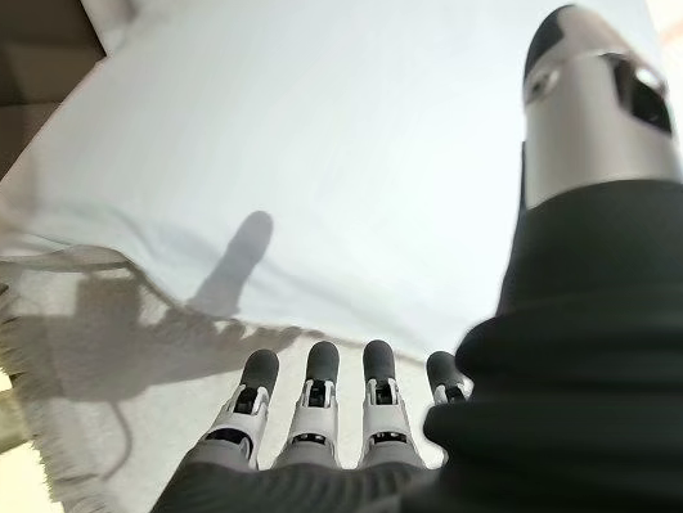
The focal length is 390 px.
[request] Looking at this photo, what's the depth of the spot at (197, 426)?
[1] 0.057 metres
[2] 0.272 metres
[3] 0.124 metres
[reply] 2
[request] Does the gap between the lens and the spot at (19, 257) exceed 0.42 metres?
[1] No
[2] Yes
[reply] 1
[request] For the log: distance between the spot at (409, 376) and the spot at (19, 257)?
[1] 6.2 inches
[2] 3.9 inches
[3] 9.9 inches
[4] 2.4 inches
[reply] 3
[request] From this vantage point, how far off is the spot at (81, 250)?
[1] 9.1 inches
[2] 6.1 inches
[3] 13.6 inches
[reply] 1
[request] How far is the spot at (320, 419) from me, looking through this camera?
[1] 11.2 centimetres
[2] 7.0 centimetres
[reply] 1
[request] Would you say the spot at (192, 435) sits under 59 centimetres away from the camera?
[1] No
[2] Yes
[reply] 2
